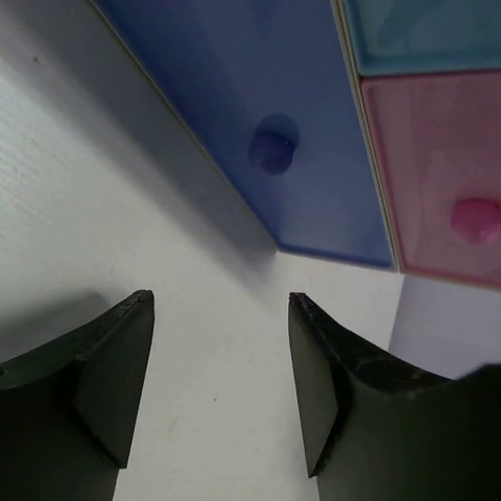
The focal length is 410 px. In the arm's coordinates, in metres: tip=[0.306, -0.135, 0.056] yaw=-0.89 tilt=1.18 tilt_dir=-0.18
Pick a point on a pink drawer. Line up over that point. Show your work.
Pink drawer: pixel (475, 148)
Going straight down, the gripper lands at: (128, 282)
Offset right in the image ≈ 0.038 m
Offset up in the image ≈ 0.054 m
Image right, in the arm's axes = (cos(yaw), sin(yaw)) = (cos(-0.89), sin(-0.89)) = (0.629, -0.777)
Image up, in the arm's axes = (-sin(yaw), cos(yaw)) = (0.777, 0.629)
Move = offset right × image right + offset up × image up = 0.038 × (0.629, -0.777) + 0.054 × (0.777, 0.629) = (0.066, 0.004) m
Target = tip + move = (0.306, -0.135) + (0.066, 0.004) = (0.372, -0.131) m
Distance to move = √(0.066² + 0.004²) = 0.066 m
Lined up to begin with (within 0.02 m)? 0.066 ≥ 0.02, so no
